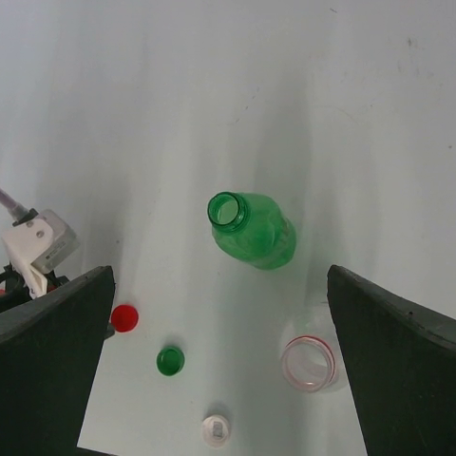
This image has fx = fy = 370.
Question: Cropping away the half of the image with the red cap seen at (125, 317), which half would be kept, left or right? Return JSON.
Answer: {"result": "right"}

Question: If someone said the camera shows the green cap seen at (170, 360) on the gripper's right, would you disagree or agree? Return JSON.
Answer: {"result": "disagree"}

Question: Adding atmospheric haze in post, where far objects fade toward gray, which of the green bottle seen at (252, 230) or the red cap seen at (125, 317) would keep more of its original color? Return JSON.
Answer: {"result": "the green bottle"}

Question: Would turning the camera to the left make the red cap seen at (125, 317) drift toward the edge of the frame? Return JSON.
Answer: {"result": "no"}

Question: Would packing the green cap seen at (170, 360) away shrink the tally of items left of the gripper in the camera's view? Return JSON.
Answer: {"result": "yes"}

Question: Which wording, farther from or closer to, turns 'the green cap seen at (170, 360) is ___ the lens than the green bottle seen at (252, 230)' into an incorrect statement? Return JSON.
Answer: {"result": "closer to"}

